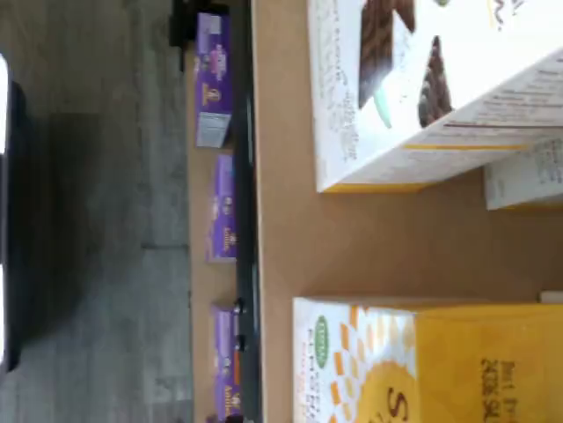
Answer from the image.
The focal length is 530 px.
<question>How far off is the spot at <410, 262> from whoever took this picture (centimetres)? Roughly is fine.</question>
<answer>27 centimetres</answer>
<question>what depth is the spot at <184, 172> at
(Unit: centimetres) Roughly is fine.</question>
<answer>99 centimetres</answer>
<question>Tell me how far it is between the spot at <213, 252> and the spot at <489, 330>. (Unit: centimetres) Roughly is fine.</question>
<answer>65 centimetres</answer>
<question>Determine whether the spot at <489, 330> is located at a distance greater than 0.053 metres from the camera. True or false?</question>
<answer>True</answer>
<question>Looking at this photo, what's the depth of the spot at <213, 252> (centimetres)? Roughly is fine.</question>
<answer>76 centimetres</answer>
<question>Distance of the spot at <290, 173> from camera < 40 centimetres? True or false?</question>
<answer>True</answer>
